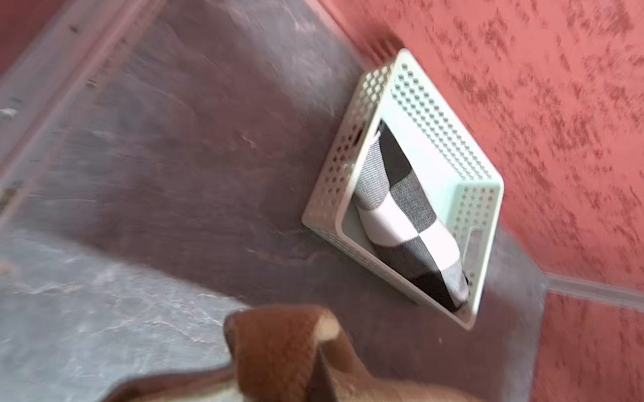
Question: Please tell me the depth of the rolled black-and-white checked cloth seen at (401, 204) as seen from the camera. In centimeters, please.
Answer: 46.6cm.

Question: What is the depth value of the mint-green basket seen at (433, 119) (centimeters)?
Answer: 53.6cm.

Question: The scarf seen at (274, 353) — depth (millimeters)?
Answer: 86mm.

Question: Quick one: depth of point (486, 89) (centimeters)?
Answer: 49.4cm.

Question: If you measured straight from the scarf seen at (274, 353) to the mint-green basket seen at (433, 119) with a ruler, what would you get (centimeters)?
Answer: 51.3cm.

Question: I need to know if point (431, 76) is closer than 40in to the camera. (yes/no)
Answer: Yes.

